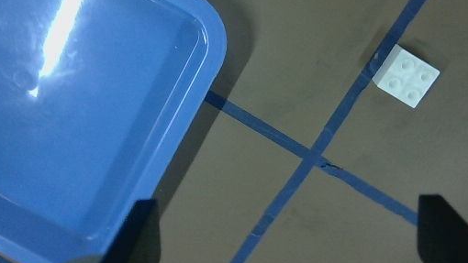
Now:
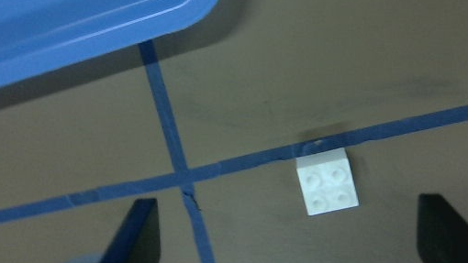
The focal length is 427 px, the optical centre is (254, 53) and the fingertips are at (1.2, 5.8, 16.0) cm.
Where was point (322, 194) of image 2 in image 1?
[409, 87]
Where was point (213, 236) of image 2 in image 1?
[367, 178]
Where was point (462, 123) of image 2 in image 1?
out of view
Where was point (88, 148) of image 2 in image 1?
[236, 192]
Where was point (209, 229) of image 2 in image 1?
[360, 175]
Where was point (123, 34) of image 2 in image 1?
[189, 103]
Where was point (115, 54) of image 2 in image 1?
[197, 120]
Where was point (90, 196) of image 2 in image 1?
[265, 221]
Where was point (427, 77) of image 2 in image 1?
out of view
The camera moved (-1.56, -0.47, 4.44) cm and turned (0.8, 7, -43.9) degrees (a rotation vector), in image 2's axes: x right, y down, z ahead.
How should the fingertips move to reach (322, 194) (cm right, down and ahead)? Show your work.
In image 1: (409, 87)
Lens distortion: small
With the camera's turn undone = (409, 87) rotated by (-0.8, -7, 43.9) degrees = (291, 168)
Parallax in x = 291 - 322 = -31 px
Pixels from centre = 291 - 254 = 37 px
Depth = (focal length * move right - pixels from centre * move ahead) / parallax = (427 * (-1.56) - 37 * 4.44) / (-31) = (-666.12 - 164.28) / (-31) = -830.4 / (-31) = 26.8 cm
Right of the camera = (x - centre x) * depth / focal length = (322 - 254) * 26.8 / 427 = 4.3 cm
Down from the camera = (y - centre y) * depth / focal length = (194 - 53) * 26.8 / 427 = 8.8 cm
Offset = (right, down, depth) - fingertips = (4.3, 8.8, 26.8) - (1.2, 5.8, 16.0) = (3.1, 3.0, 10.8) cm
Between the fingers? no
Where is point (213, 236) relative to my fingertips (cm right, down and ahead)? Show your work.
In image 1: (367, 178)
Lens distortion: small
With the camera's turn undone = (367, 178) rotated by (-0.8, -7, 43.9) degrees = (199, 207)
Parallax in y = 207 - 236 = -29 px
Pixels from centre = 207 - 53 = 154 px
Depth = (focal length * move down - pixels from centre * move ahead) / parallax = (427 * (-0.47) - 154 * 4.44) / (-29) = (-200.69 - 683.76) / (-29) = -884.45 / (-29) = 30.5 cm
Right of the camera = (x - centre x) * depth / focal length = (213 - 254) * 30.5 / 427 = -2.9 cm
Down from the camera = (y - centre y) * depth / focal length = (236 - 53) * 30.5 / 427 = 13.1 cm
Offset = (right, down, depth) - fingertips = (-2.9, 13.1, 30.5) - (1.2, 5.8, 16.0) = (-4.1, 7.3, 14.5) cm
Between the fingers? no
